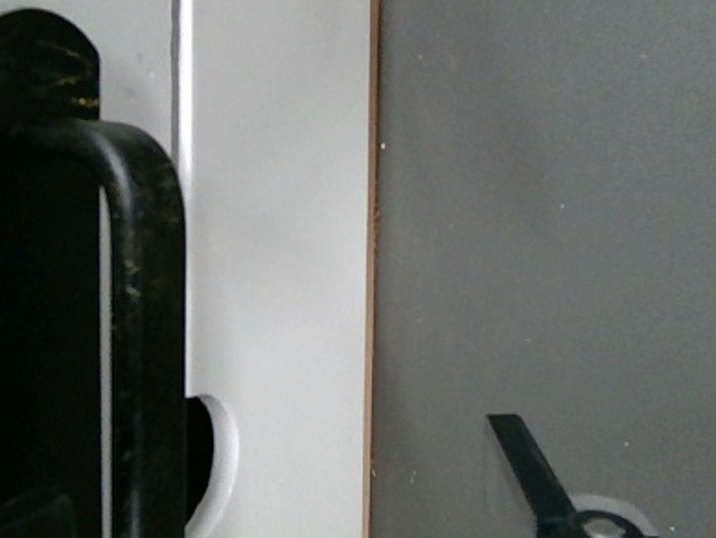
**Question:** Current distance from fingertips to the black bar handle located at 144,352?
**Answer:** 58 millimetres

